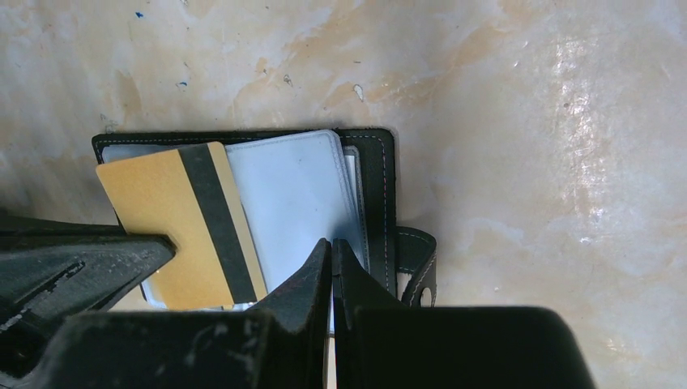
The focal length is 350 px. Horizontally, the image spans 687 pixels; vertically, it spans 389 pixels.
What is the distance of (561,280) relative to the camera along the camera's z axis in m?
0.133

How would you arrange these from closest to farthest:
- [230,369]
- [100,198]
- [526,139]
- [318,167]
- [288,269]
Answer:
[230,369] → [526,139] → [318,167] → [288,269] → [100,198]

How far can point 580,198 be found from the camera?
121mm

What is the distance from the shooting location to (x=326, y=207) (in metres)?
0.147

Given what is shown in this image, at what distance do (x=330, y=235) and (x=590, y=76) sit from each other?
108mm

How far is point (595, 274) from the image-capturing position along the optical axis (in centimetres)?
12.8

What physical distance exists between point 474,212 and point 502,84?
0.155 ft

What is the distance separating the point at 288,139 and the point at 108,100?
0.106 m

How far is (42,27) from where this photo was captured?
6.88 inches

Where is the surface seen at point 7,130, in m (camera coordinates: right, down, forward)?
(-0.206, -0.040, 0.212)

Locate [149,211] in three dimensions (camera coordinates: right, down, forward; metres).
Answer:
(-0.089, 0.007, 0.160)

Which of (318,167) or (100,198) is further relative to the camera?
(100,198)

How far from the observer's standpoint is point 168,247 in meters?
0.164

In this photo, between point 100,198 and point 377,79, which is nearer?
point 377,79

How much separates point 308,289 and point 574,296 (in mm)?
108

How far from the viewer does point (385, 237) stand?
14.4cm

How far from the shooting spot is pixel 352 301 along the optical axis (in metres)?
0.081
